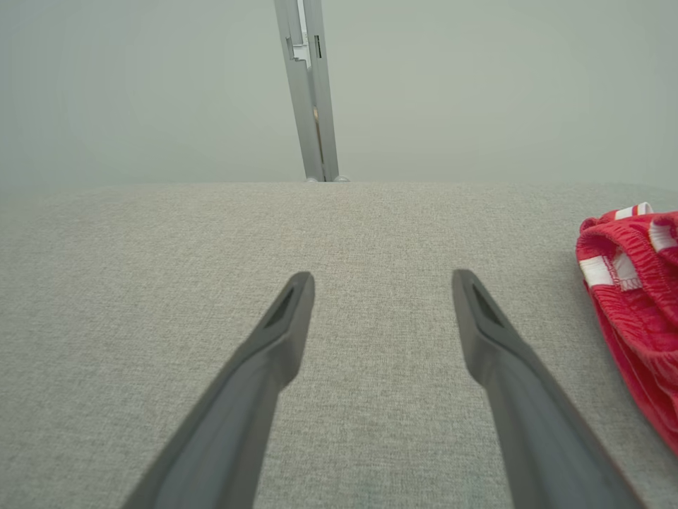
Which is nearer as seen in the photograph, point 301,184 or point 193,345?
point 193,345

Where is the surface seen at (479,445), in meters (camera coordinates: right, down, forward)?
(0.070, 0.095, 0.166)

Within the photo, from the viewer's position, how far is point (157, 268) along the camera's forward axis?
0.998 ft

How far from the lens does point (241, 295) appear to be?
265 mm

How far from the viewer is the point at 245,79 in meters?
0.668

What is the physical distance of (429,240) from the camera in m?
0.303

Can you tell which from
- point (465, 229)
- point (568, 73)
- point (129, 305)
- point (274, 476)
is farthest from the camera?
point (568, 73)

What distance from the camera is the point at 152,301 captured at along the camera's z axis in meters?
0.271

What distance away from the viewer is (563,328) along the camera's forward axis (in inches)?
8.33

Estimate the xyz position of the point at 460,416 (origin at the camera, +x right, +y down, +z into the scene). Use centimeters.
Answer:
(6.4, 8.5, 17.7)

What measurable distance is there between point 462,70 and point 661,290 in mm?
545

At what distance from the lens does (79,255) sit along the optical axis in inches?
13.28

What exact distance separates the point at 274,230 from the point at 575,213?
298 millimetres

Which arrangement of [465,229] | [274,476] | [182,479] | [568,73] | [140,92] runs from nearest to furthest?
[182,479] → [274,476] → [465,229] → [568,73] → [140,92]

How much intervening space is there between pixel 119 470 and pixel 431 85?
0.665 metres

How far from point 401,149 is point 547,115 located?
27.6 cm

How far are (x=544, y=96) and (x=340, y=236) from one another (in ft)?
1.735

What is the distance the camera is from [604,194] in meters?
0.367

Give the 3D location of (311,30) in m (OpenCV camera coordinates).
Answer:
(-0.047, -0.388, 0.604)

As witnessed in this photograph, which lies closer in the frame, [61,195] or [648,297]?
[648,297]

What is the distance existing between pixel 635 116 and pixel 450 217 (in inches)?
21.12

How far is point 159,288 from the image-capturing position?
28.3cm

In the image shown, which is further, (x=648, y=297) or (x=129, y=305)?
(x=129, y=305)
